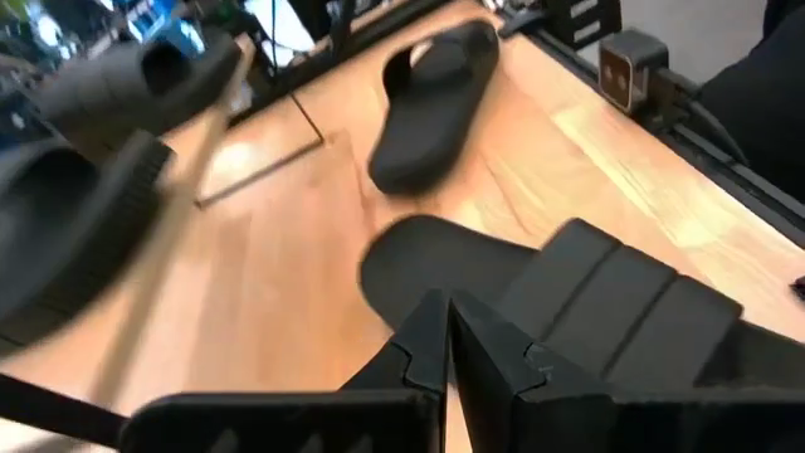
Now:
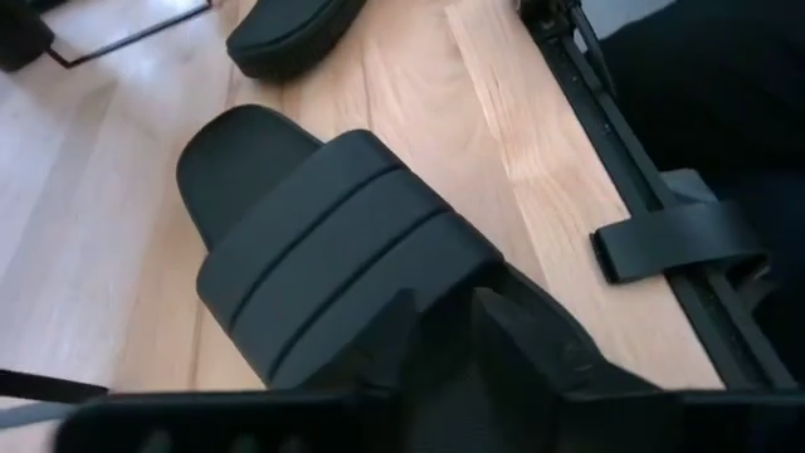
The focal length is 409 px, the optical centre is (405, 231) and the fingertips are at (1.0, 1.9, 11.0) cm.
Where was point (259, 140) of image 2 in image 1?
[436, 243]
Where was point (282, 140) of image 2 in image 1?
[461, 241]
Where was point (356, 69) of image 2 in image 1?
[485, 175]
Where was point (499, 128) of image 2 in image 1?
[649, 207]
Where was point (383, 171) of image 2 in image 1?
[611, 250]
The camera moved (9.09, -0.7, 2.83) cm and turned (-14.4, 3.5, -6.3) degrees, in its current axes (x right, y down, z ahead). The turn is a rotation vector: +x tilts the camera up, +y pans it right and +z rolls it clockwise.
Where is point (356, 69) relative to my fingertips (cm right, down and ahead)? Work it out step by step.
Same point in image 1: (485, 175)
Lens distortion: small
With the camera's turn undone = (485, 175) rotated by (14.4, -3.5, 6.3) degrees = (476, 74)
Disparity in x = 476 − 356 = 120 px
Pixels from centre = 476 − 405 = 71 px
Depth = (focal length × move right − pixels from centre × move ahead) ÷ disparity = (409 × 9.09 − 71 × 2.83) ÷ 120 = (3717.81 − 200.93) ÷ 120 = 3516.88 ÷ 120 = 29.3 cm
Right of the camera = (x − centre x) × depth ÷ focal length = (356 − 405) × 29.3 ÷ 409 = -3.5 cm
Down from the camera = (y − centre y) × depth ÷ focal length = (69 − 231) × 29.3 ÷ 409 = -11.6 cm
From the fingertips = (right, down, depth) − fingertips = (-3.5, -11.6, 29.3) − (1.0, 1.9, 11.0) = (-4.5, -13.5, 18.3) cm
Would closing now pinch that exact spot? no
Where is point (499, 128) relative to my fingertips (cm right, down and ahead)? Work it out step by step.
Same point in image 1: (649, 207)
Lens distortion: small
With the camera's turn undone = (649, 207) rotated by (14.4, -3.5, 6.3) degrees = (632, 129)
Disparity in x = 632 − 499 = 133 px
Pixels from centre = 632 − 405 = 227 px
Depth = (focal length × move right − pixels from centre × move ahead) ÷ disparity = (409 × 9.09 − 227 × 2.83) ÷ 133 = (3717.81 − 642.41) ÷ 133 = 3075.4 ÷ 133 = 23.1 cm
Right of the camera = (x − centre x) × depth ÷ focal length = (499 − 405) × 23.1 ÷ 409 = 5.3 cm
Down from the camera = (y − centre y) × depth ÷ focal length = (128 − 231) × 23.1 ÷ 409 = -5.8 cm
From the fingertips = (right, down, depth) − fingertips = (5.3, -5.8, 23.1) − (1.0, 1.9, 11.0) = (4.3, -7.7, 12.1) cm
Would closing now pinch that exact spot? no
